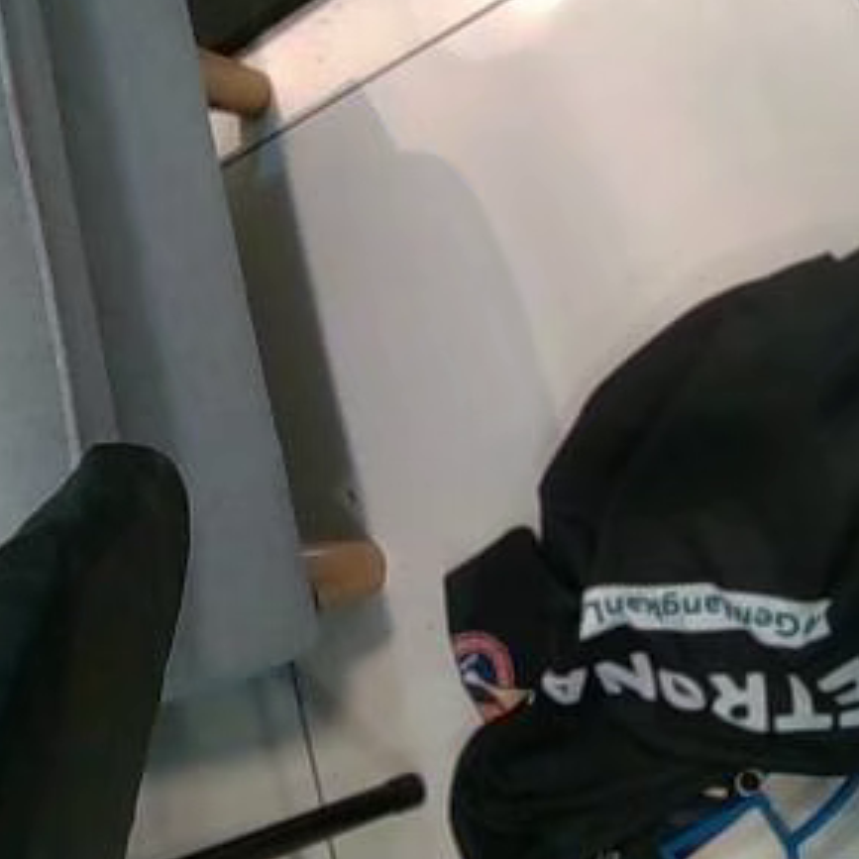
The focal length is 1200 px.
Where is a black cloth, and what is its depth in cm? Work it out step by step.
Pixel: (685, 640)
Endpoints: (618, 373), (784, 767)
Span in the image = √((784 − 618)² + (767 − 373)²) = 428 px
Real span ≈ 22.8 cm
Distance = focal length × real span / span in the image = 1200 × 22.8 / 428 = 63.9 cm
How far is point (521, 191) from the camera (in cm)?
75.5
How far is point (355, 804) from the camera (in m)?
0.78
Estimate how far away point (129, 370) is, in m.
0.58
